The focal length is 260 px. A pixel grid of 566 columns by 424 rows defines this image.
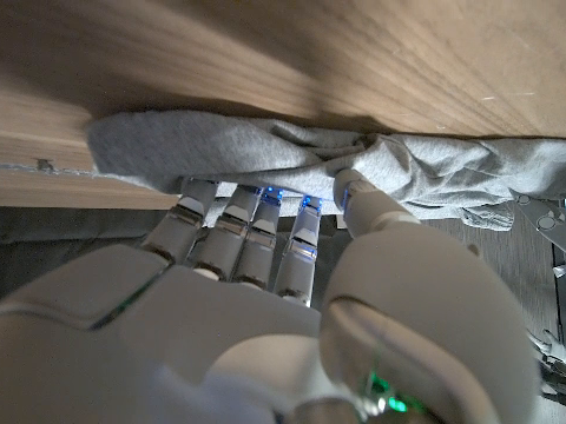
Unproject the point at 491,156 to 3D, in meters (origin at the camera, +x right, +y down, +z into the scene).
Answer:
(0.144, -0.036, 0.189)

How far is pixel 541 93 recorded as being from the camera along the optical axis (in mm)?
132

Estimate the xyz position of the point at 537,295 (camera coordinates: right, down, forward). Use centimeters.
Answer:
(136.3, 41.6, 145.7)

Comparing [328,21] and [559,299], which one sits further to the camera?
[559,299]

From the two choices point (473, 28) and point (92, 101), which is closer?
point (473, 28)

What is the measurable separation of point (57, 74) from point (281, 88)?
3.28 inches

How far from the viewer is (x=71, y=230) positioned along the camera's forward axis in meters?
0.408

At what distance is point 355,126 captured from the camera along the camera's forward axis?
153 millimetres

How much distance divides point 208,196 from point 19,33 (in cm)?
7.3

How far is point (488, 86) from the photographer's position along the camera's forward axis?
12.2 centimetres

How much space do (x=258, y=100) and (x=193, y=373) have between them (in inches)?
4.03

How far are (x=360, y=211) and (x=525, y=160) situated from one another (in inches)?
6.99

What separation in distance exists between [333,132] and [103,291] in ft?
0.398

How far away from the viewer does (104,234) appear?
0.436 meters

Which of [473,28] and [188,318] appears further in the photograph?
[473,28]

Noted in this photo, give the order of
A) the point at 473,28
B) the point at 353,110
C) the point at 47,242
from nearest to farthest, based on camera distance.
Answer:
the point at 473,28 < the point at 353,110 < the point at 47,242

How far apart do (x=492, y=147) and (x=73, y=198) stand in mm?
443

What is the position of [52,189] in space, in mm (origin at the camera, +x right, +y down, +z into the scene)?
(-250, -23, 273)

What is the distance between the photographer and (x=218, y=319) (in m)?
0.060

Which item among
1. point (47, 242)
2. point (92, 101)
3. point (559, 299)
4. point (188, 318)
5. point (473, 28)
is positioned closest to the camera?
point (188, 318)

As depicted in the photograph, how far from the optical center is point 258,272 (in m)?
0.105

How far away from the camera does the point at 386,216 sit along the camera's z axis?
3.28 inches

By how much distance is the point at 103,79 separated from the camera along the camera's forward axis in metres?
0.097
